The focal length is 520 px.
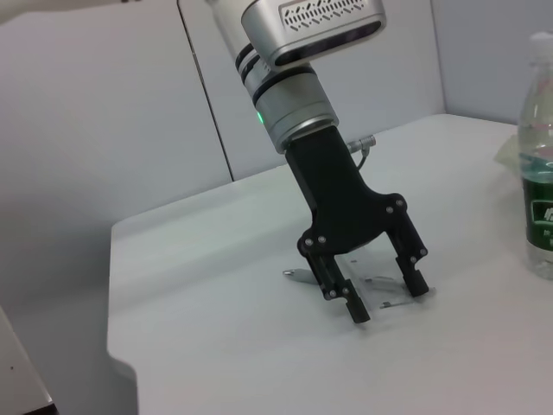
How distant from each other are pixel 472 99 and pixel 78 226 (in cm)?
66.6

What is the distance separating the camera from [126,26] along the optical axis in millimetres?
766

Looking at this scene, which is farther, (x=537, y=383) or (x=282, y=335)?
(x=282, y=335)

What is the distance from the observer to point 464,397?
315mm

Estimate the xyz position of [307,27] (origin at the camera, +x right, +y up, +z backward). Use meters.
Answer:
(0.016, 0.115, -0.333)

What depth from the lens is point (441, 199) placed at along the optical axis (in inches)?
23.57

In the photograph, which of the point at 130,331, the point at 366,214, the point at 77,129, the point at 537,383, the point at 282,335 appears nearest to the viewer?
the point at 537,383

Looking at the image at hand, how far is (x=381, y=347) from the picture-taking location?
0.377 m

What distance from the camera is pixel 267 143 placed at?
889 mm

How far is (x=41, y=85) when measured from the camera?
753 millimetres

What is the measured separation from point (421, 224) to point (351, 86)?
0.413m

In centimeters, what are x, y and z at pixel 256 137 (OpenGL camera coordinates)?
(-4.4, 12.1, -87.9)

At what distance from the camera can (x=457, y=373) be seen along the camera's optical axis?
0.335 metres

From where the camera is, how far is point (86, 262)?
0.844 metres

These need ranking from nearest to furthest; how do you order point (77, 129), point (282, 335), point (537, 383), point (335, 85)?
1. point (537, 383)
2. point (282, 335)
3. point (77, 129)
4. point (335, 85)

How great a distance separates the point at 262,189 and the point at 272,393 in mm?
472

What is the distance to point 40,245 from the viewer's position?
2.669 ft

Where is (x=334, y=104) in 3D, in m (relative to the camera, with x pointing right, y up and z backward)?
(0.090, 0.179, -0.898)

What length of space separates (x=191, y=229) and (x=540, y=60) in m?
0.487

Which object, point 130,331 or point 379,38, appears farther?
point 379,38

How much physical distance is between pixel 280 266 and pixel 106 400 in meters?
0.569

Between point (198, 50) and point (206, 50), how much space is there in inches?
0.52

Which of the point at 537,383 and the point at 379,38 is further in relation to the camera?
the point at 379,38
